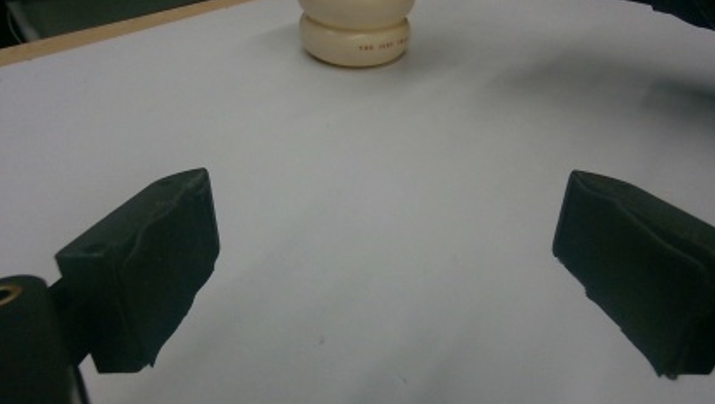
Q: Depth estimate for the pot seen at [354, 33], please.
A: 30.9 centimeters
Q: Determine the distance from point [646, 111] to point [591, 327].
A: 23.9 centimeters
Q: Which is nearer to the camera, would you say: point [240, 163] or point [591, 327]?
A: point [591, 327]
Q: Depth to point [413, 380], please.
A: 14.5 centimeters
Q: Depth reading at point [650, 244]?
A: 6.7 centimeters
Q: State how much farther from the camera point [646, 111] is than point [287, 258].
A: 12.4 centimeters
Q: Could you estimate how far point [629, 368] is from the camera?
A: 15.1 centimeters
